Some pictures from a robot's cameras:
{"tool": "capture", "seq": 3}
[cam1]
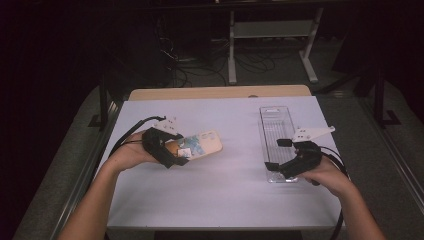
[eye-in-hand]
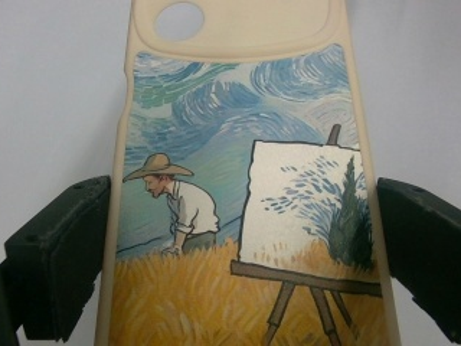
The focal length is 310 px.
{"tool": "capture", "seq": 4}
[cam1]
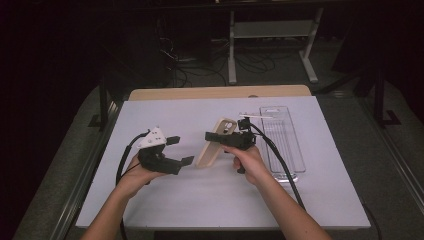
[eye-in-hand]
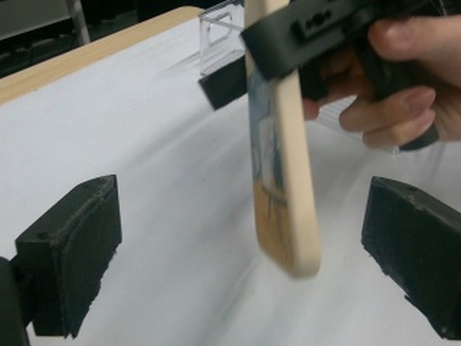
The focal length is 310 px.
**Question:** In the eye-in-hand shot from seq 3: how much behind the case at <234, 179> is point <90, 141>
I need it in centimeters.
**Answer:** 14.1

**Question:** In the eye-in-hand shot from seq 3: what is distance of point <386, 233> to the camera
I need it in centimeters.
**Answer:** 8.4

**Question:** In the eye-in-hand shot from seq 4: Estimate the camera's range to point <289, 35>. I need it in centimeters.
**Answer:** 12.3

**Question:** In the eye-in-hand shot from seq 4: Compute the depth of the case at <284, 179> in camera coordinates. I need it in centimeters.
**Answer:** 13.4

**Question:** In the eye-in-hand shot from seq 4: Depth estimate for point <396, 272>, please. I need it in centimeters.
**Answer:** 8.6

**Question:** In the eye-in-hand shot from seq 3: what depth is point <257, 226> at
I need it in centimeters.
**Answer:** 7.8

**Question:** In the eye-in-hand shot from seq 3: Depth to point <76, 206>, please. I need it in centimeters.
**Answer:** 6.9

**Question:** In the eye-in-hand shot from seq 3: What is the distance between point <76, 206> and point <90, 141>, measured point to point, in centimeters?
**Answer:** 17.1

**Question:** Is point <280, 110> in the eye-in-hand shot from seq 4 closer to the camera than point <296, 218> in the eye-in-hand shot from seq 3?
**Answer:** No.

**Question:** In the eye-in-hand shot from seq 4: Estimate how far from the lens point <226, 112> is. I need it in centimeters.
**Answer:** 35.1

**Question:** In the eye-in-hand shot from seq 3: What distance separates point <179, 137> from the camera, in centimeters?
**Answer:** 8.5

